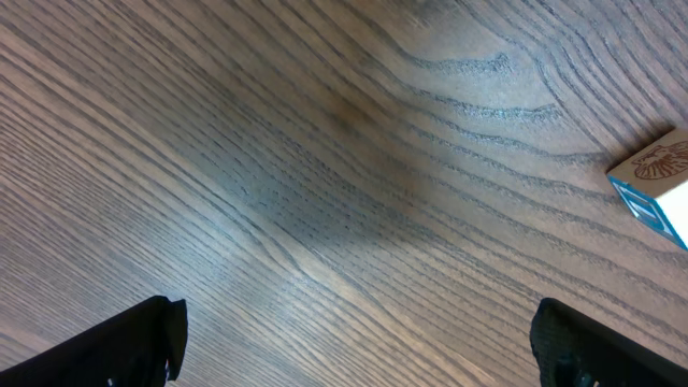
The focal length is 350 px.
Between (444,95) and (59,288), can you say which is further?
(59,288)

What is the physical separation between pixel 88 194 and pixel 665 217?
24.7 cm

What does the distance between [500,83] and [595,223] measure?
8.0 centimetres

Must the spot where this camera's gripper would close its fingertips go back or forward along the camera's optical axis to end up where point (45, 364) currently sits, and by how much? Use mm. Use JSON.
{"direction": "back", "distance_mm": 35}

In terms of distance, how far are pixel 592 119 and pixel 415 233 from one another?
0.087 metres

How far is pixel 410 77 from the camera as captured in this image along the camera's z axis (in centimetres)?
14.1

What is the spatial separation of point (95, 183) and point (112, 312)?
8.1 cm

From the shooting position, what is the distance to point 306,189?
0.532 ft

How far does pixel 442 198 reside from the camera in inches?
6.26

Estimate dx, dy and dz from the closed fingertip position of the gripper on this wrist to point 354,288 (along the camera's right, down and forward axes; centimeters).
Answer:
(0.6, 1.5, 8.6)

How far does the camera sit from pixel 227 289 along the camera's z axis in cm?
18.7

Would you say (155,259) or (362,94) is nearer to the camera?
(362,94)

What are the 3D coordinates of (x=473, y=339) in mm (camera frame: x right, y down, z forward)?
(70, 78, 188)

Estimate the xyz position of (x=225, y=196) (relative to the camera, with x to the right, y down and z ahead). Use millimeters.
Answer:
(-57, 1, 167)

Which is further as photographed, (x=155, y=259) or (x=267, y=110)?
(x=155, y=259)

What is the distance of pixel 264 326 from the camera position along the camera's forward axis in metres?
0.195

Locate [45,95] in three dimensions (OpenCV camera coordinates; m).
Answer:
(-0.134, -0.044, 0.154)

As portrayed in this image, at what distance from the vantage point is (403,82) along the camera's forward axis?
14.1 cm

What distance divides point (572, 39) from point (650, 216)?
76mm

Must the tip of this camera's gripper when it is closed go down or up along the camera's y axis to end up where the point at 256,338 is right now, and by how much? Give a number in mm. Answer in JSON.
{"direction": "down", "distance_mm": 49}

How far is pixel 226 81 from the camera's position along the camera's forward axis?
0.146 meters

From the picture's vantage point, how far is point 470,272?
0.566 feet

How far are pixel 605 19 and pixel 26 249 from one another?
0.292 metres

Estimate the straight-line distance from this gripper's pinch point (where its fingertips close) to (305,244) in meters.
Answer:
0.081

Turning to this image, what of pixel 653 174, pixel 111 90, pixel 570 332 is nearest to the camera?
pixel 570 332

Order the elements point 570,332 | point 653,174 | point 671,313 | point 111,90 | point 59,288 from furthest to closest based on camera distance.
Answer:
point 59,288 > point 671,313 > point 111,90 > point 653,174 > point 570,332

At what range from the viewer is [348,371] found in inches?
8.01
